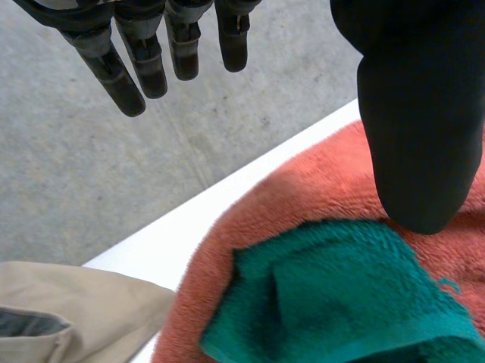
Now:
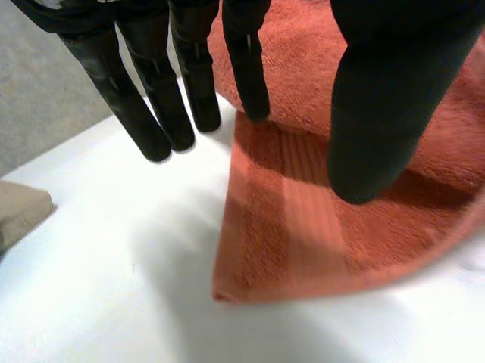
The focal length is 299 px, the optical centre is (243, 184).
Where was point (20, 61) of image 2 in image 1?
[127, 151]
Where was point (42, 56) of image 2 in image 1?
[144, 145]
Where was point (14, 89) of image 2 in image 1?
[119, 175]
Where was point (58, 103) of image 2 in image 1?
[153, 186]
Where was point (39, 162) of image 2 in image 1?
[133, 243]
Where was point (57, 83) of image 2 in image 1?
[154, 168]
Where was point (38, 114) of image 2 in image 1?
[135, 196]
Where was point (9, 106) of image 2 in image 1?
[113, 190]
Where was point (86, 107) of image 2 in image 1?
[176, 188]
